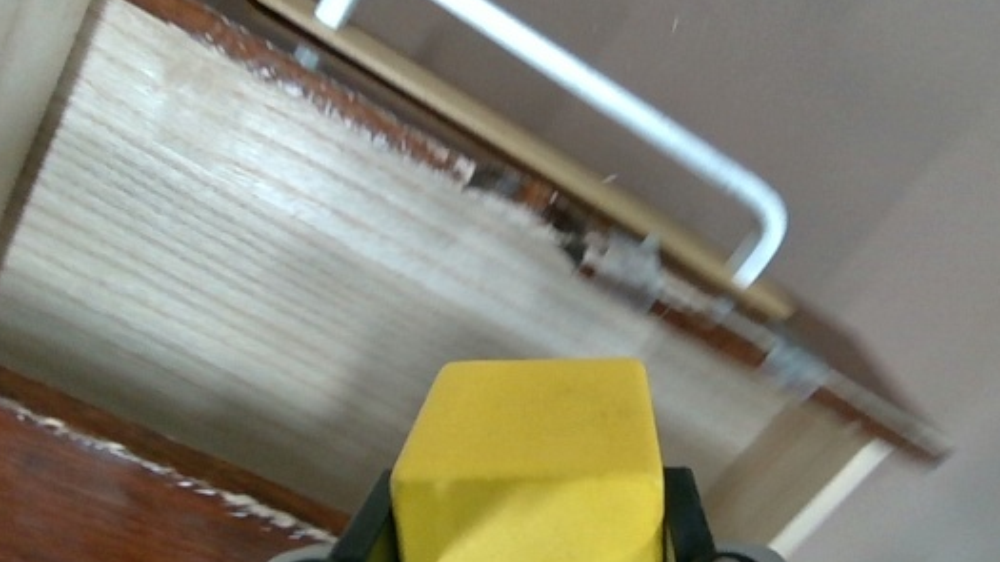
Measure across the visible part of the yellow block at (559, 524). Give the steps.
Real span ≈ 4.7 cm
Edge pixels: (397, 524), (661, 524)
Span in the image = 661 - 397 = 264 px
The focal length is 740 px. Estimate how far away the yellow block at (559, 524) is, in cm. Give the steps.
Distance from the camera = focal length · real span / span in the image = 740 · 4.7 / 264 = 13.2 cm
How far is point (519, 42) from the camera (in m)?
0.225
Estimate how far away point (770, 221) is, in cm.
24.8
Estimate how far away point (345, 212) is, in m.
0.273
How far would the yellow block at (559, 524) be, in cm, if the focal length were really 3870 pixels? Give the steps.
Distance from the camera = focal length · real span / span in the image = 3870 · 4.7 / 264 = 68.9 cm
